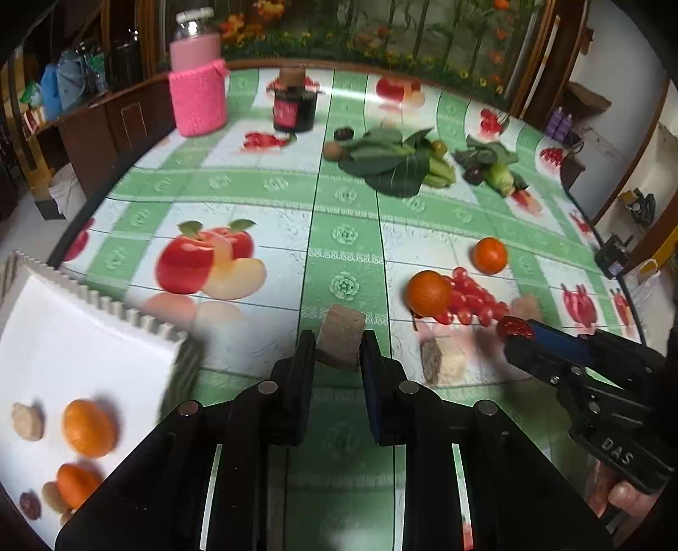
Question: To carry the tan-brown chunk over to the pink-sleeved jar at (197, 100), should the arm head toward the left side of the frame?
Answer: yes

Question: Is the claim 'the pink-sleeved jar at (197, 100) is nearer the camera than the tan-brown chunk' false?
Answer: yes

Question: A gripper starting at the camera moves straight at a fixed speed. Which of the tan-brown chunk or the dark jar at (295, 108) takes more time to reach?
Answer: the dark jar

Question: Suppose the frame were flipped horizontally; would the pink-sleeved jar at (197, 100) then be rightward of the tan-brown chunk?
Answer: yes

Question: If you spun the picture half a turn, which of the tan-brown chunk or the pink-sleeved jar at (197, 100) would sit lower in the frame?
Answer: the pink-sleeved jar

